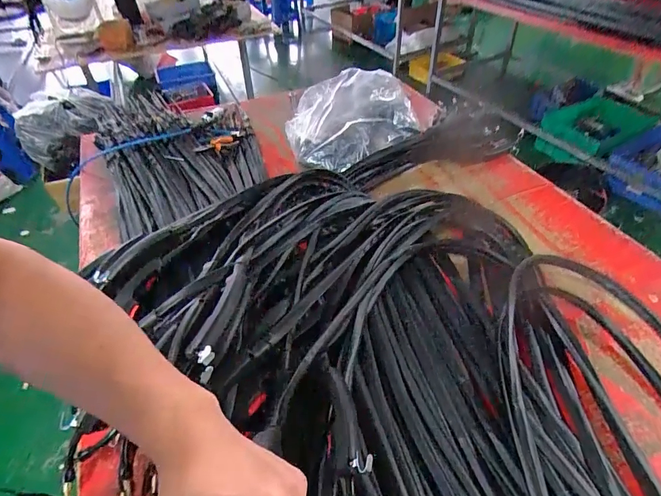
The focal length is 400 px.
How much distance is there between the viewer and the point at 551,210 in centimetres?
103.8

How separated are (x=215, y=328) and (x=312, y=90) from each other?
821 mm

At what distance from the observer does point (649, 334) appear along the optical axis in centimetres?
77.8

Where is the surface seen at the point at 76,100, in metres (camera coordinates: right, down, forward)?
(-1.000, -0.580, 1.553)

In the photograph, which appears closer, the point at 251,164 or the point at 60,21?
the point at 251,164

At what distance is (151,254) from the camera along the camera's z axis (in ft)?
2.817

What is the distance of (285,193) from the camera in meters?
0.944

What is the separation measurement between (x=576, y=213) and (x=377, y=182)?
52.3 cm

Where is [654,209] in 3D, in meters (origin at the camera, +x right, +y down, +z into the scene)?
(1.812, -0.217, 2.208)

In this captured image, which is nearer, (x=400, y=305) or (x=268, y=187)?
(x=400, y=305)

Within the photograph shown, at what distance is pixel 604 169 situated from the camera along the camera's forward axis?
7.491ft

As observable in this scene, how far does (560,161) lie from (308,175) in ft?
6.788

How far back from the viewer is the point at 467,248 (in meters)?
0.900

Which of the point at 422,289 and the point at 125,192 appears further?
the point at 125,192

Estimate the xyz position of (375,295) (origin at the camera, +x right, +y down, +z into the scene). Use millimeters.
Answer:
(89, 95, 787)

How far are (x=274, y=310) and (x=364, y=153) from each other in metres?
0.653

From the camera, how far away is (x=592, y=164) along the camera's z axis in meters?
2.321

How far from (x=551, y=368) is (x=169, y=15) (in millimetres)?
2472

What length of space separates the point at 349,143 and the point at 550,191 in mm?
578

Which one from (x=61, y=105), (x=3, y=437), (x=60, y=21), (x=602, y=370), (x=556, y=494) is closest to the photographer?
(x=556, y=494)

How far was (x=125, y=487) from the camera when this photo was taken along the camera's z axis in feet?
1.873

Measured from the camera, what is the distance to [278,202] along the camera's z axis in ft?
3.011

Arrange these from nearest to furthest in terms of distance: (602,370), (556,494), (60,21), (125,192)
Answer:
1. (556,494)
2. (602,370)
3. (125,192)
4. (60,21)
